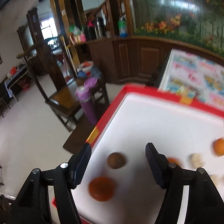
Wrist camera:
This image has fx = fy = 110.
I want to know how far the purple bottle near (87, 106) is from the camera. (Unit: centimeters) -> 49.1
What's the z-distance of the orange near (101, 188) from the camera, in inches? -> 4.0
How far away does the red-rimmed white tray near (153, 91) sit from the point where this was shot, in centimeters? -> 21.2
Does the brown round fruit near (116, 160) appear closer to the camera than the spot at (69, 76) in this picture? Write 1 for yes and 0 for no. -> 1
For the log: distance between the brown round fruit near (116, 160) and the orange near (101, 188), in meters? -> 0.044
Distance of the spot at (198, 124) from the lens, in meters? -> 0.159
